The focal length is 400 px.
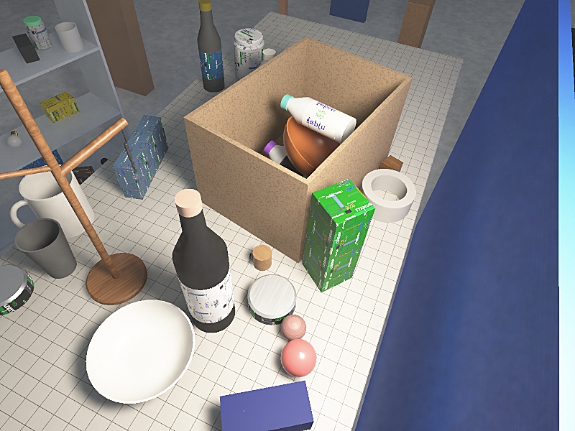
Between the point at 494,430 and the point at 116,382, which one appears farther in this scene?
the point at 116,382

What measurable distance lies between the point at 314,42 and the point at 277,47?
1.470ft

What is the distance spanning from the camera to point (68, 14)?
63.33 inches

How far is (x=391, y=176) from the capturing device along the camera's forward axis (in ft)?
2.831

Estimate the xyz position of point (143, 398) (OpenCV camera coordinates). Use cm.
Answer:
(-20.8, 26.4, 57.1)

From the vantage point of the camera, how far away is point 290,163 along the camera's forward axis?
82.4 centimetres

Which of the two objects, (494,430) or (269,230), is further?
(269,230)

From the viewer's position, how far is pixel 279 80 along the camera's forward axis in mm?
869

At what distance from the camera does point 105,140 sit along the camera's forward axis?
53.7 cm

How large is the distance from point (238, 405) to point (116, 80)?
2458 mm

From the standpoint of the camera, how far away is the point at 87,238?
2.560 ft

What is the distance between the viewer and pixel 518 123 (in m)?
0.678

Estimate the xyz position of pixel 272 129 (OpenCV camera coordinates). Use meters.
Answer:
(-0.037, -0.206, 0.946)

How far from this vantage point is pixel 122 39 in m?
2.230

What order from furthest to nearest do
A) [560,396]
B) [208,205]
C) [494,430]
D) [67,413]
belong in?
[208,205]
[67,413]
[494,430]
[560,396]

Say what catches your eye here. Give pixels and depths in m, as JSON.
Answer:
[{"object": "box", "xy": [336, 233], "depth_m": 0.587}, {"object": "mug", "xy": [53, 205], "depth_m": 0.706}, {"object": "bottle", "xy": [320, 117], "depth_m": 0.743}, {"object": "can", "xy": [272, 299], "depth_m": 0.676}]

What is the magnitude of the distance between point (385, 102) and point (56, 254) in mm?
641

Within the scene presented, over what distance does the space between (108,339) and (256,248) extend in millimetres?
287
